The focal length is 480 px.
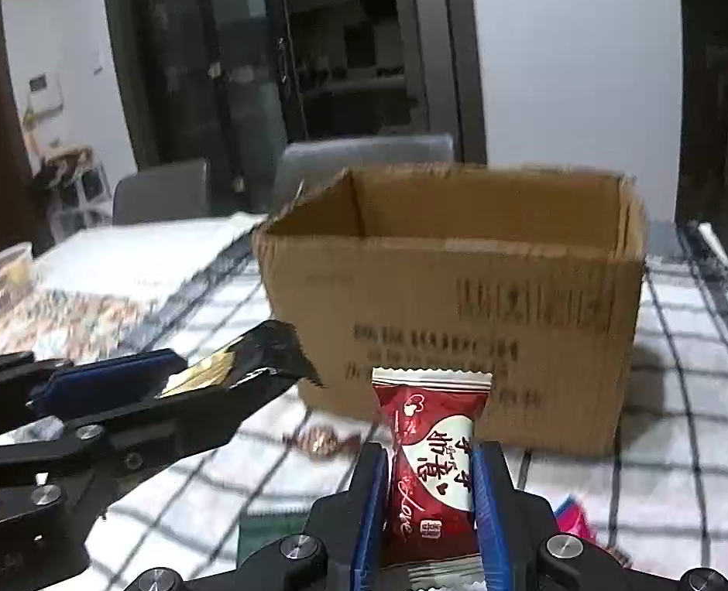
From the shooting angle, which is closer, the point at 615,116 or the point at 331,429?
the point at 331,429

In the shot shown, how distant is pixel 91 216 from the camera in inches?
80.18

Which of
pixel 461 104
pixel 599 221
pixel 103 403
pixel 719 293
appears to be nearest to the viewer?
pixel 103 403

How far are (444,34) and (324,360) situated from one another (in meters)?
1.37

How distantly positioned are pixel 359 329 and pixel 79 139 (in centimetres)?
247.0

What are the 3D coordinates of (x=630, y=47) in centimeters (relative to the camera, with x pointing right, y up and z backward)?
(70.5, 70.9, -104.1)

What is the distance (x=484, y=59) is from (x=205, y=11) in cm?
116.0

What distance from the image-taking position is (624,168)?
1225 mm

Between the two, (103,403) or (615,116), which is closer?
(103,403)

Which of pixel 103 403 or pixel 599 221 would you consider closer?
pixel 103 403

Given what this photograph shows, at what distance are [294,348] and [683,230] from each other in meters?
0.61

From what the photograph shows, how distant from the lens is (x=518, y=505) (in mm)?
86

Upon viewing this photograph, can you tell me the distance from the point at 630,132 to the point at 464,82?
0.51 metres

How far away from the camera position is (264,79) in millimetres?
1682

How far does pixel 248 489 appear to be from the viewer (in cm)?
31.1

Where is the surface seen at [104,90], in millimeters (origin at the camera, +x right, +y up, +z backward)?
(-1240, 966, -1855)

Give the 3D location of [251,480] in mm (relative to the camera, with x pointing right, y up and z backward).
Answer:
(-84, -130, -318)

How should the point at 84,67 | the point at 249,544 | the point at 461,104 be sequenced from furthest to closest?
the point at 84,67
the point at 461,104
the point at 249,544

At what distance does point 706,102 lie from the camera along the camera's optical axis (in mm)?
2588

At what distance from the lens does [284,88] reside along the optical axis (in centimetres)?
164.5

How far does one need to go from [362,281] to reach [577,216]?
18.1cm

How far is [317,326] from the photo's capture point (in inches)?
12.27

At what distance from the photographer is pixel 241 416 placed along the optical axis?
5.43 inches
